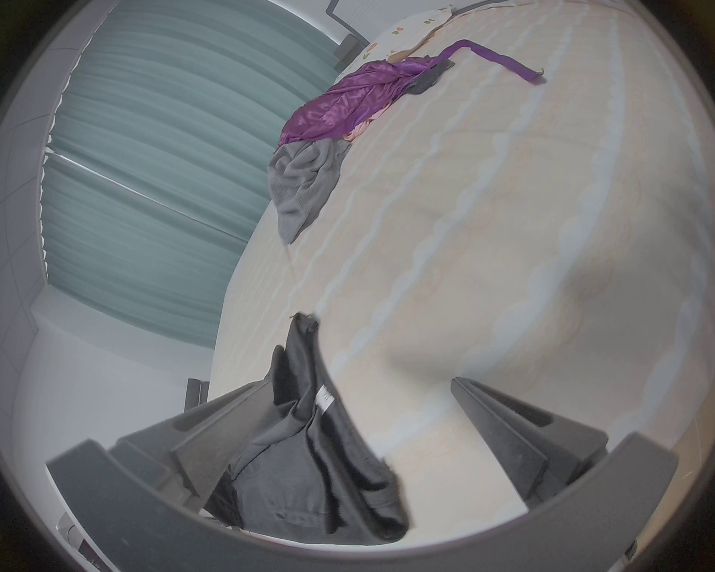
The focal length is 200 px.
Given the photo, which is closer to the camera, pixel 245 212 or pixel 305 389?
pixel 305 389

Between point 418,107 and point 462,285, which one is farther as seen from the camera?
point 418,107

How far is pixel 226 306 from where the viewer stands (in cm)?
103.2

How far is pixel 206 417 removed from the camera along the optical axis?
0.157ft

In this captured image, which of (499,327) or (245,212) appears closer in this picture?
(499,327)

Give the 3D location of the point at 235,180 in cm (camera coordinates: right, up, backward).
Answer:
(-91.4, 79.0, -122.6)

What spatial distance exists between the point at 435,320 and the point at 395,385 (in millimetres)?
50

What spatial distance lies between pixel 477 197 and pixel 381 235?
3.59 inches

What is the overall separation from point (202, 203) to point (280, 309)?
155.6cm

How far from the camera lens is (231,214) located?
1.36 m

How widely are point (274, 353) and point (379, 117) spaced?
1.471 feet

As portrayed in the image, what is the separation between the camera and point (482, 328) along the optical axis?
94 millimetres

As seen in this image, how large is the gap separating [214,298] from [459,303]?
2.26 metres

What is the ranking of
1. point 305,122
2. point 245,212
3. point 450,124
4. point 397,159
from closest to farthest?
point 450,124
point 397,159
point 305,122
point 245,212

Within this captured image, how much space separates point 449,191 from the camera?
5.47 inches

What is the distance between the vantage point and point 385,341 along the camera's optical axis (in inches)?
5.57

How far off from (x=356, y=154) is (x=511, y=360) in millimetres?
368

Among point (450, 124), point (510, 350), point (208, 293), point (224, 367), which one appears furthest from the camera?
point (208, 293)

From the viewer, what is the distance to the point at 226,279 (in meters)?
1.69

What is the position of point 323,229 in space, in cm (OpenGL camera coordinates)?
(-5.1, 8.6, -28.9)

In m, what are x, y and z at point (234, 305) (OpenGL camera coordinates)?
(-0.518, -0.082, -0.747)

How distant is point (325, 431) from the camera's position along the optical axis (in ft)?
0.46

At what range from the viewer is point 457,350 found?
10.0 centimetres
